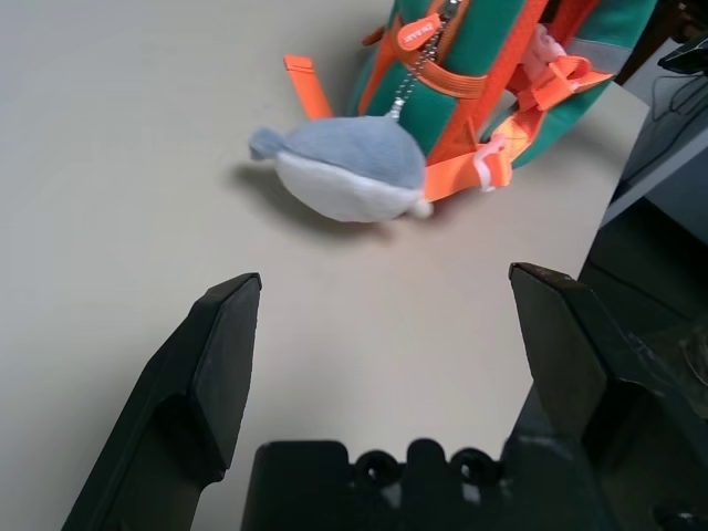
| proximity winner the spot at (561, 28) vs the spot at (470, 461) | The spot at (470, 461). |
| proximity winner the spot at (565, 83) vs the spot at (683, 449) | The spot at (683, 449). |
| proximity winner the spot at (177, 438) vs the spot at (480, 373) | The spot at (177, 438). |
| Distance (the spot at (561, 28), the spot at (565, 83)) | 1.5 inches. |
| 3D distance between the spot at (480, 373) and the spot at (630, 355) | 7.9 inches. |
